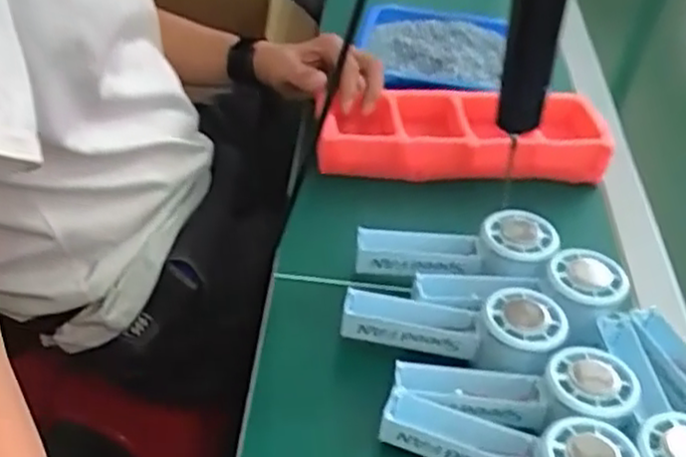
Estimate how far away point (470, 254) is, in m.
0.56
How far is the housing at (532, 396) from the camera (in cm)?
48.3
